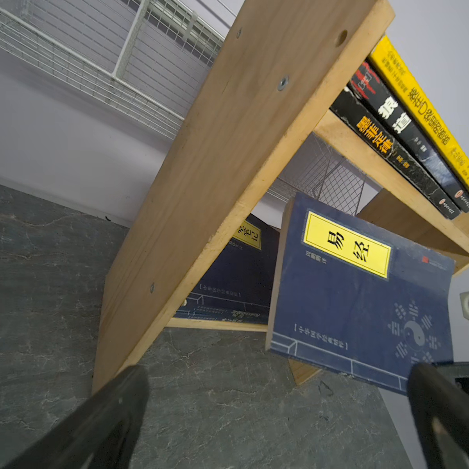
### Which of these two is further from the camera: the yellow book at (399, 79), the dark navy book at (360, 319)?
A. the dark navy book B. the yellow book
A.

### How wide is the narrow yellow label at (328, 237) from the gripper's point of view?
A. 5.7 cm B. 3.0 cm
B.

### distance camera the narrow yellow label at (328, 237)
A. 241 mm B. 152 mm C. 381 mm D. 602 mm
A.

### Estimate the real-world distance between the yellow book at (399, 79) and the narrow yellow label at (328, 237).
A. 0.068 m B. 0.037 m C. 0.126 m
C.

